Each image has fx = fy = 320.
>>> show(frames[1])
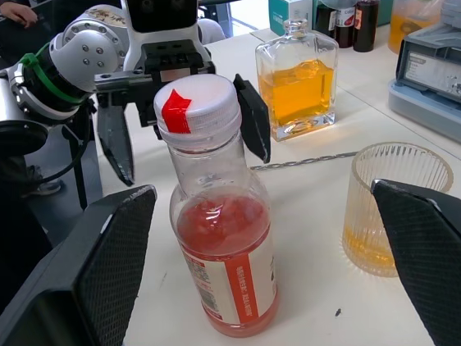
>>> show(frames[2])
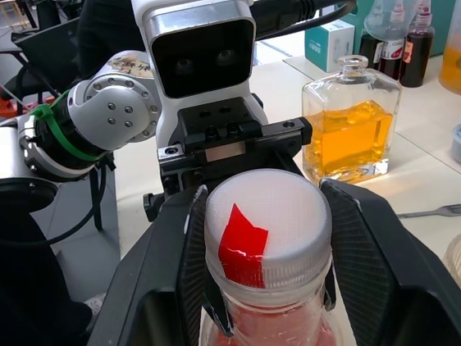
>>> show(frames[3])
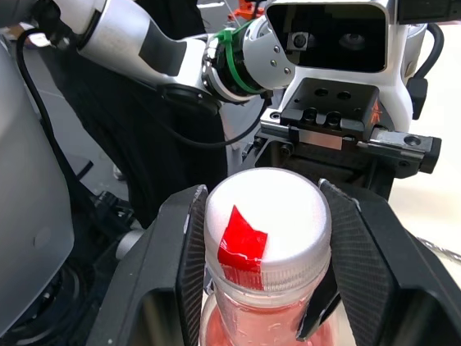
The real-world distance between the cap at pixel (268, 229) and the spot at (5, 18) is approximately 0.258 metres.
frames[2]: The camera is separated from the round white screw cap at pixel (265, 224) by 0.086 metres.
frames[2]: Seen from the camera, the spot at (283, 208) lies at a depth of 0.089 metres.
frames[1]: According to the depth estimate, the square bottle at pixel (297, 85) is 0.388 metres from the camera.
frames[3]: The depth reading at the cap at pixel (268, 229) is 0.084 metres.
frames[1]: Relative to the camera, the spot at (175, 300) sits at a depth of 0.276 metres.
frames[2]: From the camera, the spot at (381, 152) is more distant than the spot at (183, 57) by 0.238 metres.
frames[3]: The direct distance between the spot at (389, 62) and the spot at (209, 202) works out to 0.096 metres.
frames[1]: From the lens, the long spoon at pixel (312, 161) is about 0.390 metres away.
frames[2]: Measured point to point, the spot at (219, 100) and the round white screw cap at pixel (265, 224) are 0.082 metres apart.
